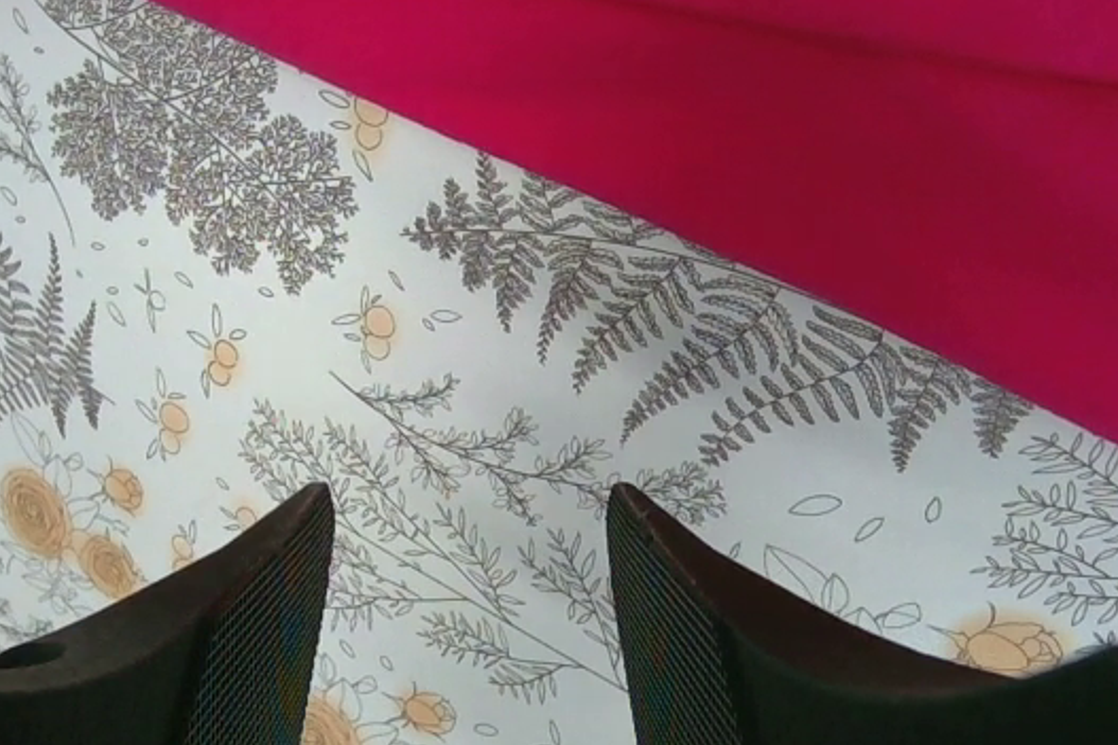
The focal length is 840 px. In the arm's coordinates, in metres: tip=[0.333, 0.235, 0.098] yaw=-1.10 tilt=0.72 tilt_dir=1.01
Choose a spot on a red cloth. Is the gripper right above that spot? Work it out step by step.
Red cloth: at (872, 85)
Going straight down, the gripper lands at: (603, 389)
Gap right in the image ≈ 0.058 m
Gap up in the image ≈ 0.074 m
Image right, in the arm's axes = (cos(yaw), sin(yaw)) = (cos(-1.10), sin(-1.10)) = (0.454, -0.891)
Image up, in the arm's axes = (-sin(yaw), cos(yaw)) = (0.891, 0.454)
Move = gap right * image right + gap up * image up = 0.058 * (0.454, -0.891) + 0.074 * (0.891, 0.454) = (0.092, -0.018) m
Target = tip + move = (0.333, 0.235) + (0.092, -0.018) = (0.425, 0.217) m
Distance to move = sqrt(0.092^2 + (-0.018)^2) = 0.094 m
Lined up (within 0.02 m)? 0.094 >= 0.02, so no
